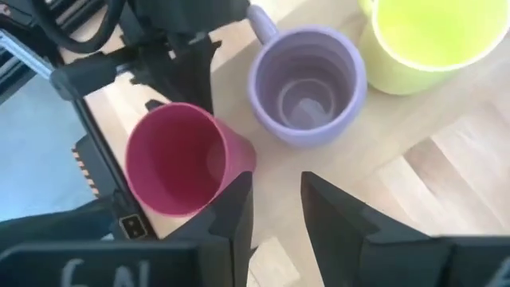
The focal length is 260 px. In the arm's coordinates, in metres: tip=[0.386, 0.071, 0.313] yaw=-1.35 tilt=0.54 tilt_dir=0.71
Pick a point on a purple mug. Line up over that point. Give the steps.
Purple mug: at (307, 80)
Where the gripper would land: (314, 176)
Error right in the image ≈ 0.002 m
Error up in the image ≈ 0.107 m
Image right, in the arm's axes = (cos(yaw), sin(yaw)) = (cos(-1.35), sin(-1.35)) = (0.219, -0.976)
Image up, in the arm's axes = (-sin(yaw), cos(yaw)) = (0.976, 0.219)
Move = error right · image right + error up · image up = 0.002 · (0.219, -0.976) + 0.107 · (0.976, 0.219) = (0.105, 0.021) m
Target = tip + move = (0.386, 0.071) + (0.105, 0.021) = (0.491, 0.092) m
Distance to move = √(0.105² + 0.021²) = 0.107 m
Lined up already (within 0.02 m)? 0.107 ≥ 0.02, so no
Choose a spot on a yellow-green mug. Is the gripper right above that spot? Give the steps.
Yellow-green mug: at (427, 37)
Where the gripper would land: (314, 176)
Error right in the image ≈ 0.125 m
Error up in the image ≈ 0.146 m
Image right, in the arm's axes = (cos(yaw), sin(yaw)) = (cos(-1.35), sin(-1.35)) = (0.219, -0.976)
Image up, in the arm's axes = (-sin(yaw), cos(yaw)) = (0.976, 0.219)
Move = error right · image right + error up · image up = 0.125 · (0.219, -0.976) + 0.146 · (0.976, 0.219) = (0.170, -0.090) m
Target = tip + move = (0.386, 0.071) + (0.170, -0.090) = (0.556, -0.019) m
Distance to move = √(0.170² + (-0.090)²) = 0.192 m
Lined up (within 0.02 m)? 0.192 ≥ 0.02, so no
